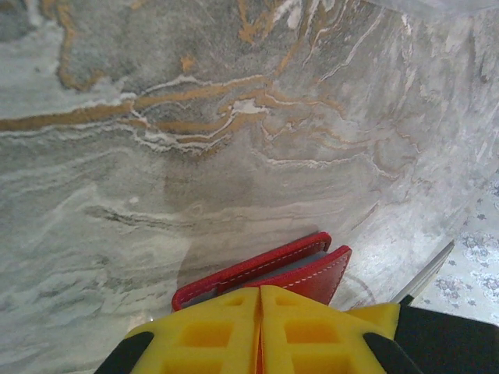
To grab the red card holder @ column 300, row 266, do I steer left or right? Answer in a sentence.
The red card holder is positioned to the gripper's right.
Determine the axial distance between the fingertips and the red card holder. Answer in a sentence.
Depth-wise, along the approach, the red card holder lies in front of the fingers by 1 inch.
